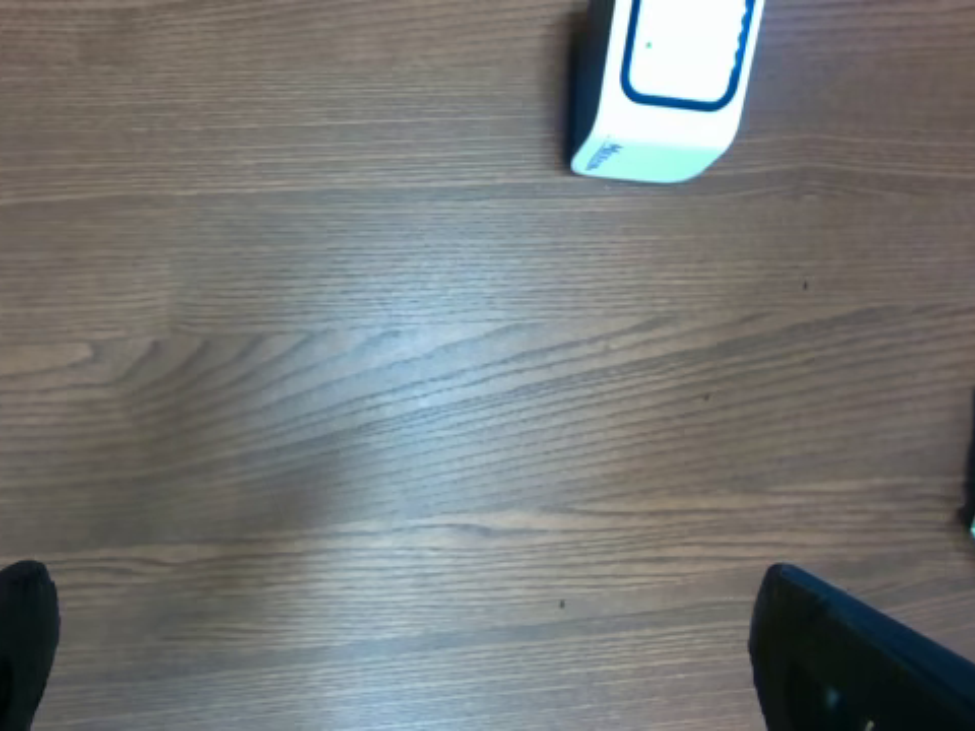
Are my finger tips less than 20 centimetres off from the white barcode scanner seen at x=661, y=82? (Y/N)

N

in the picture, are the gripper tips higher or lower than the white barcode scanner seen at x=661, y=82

lower

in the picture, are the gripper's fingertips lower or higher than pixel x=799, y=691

higher

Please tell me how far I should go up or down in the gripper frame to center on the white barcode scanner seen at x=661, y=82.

up: 5.4 centimetres

